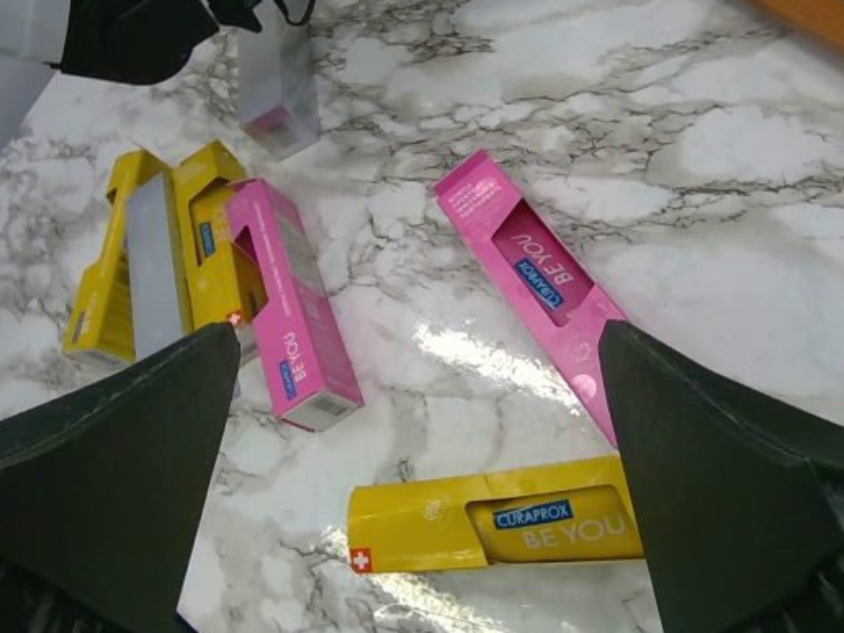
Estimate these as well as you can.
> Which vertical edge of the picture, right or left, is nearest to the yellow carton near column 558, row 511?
right
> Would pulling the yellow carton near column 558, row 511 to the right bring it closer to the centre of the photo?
no
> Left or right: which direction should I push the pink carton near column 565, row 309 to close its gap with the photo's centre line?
left
